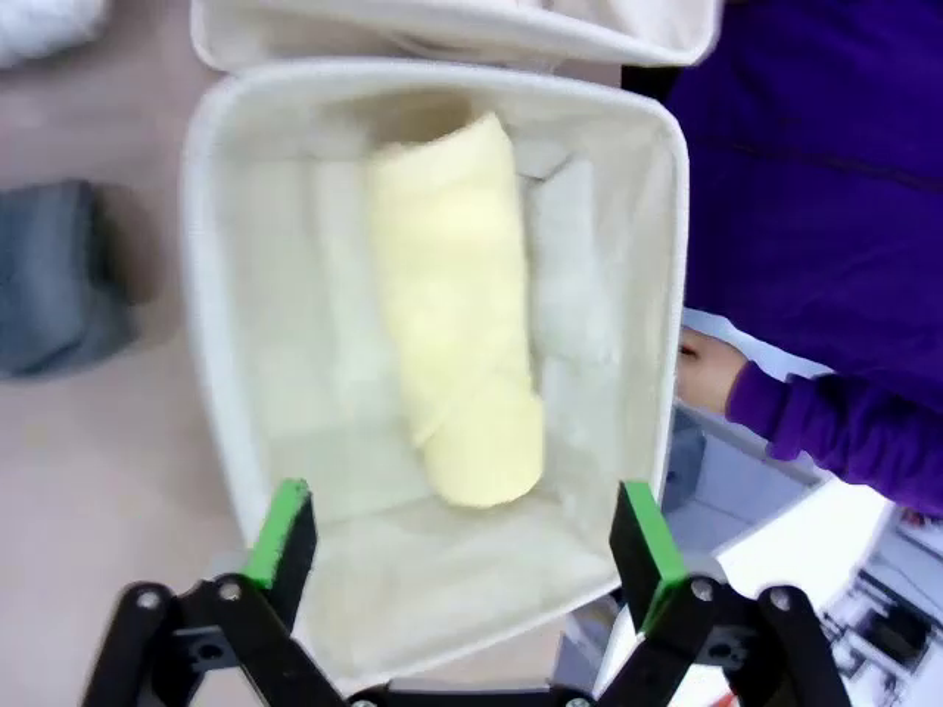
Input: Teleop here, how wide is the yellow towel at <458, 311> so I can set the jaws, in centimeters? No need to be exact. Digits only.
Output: 8
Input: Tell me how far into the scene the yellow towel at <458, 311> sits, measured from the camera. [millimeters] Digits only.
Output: 268
